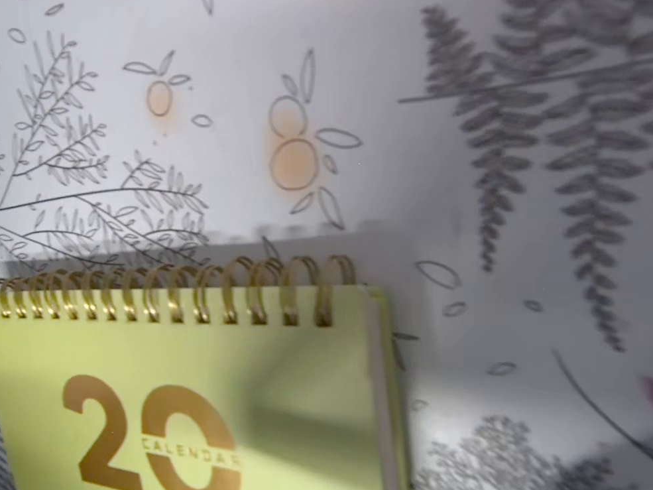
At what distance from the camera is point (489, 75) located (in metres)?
0.086

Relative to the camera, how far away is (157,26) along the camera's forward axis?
0.118 meters

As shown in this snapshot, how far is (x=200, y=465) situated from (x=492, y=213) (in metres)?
0.096

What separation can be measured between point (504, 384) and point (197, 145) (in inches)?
3.64

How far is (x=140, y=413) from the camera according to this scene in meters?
0.127

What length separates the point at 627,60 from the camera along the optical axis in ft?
0.251

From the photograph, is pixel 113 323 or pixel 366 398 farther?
pixel 113 323

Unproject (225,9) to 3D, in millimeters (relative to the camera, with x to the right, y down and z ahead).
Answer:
(-23, -50, 109)

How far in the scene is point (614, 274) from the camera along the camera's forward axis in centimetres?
8.2

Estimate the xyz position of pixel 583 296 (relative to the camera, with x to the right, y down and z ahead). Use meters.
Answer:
(0.050, 0.009, 0.085)

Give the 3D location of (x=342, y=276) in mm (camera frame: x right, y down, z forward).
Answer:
(4, 7, 106)

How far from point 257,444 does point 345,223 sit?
0.183ft

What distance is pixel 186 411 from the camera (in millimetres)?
118

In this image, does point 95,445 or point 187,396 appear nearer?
point 187,396

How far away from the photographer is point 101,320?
12.8 cm

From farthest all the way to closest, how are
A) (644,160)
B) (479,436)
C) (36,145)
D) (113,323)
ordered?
(36,145) > (113,323) > (479,436) > (644,160)

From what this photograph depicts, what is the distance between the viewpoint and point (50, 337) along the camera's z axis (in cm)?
14.0

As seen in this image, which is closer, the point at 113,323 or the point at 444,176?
the point at 444,176

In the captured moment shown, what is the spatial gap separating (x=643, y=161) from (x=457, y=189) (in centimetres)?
3.2

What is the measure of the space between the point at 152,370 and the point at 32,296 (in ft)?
0.167

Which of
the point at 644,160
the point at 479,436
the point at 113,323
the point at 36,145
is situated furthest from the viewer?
the point at 36,145

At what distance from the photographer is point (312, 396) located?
3.91 inches

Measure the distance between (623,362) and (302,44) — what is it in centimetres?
9.0
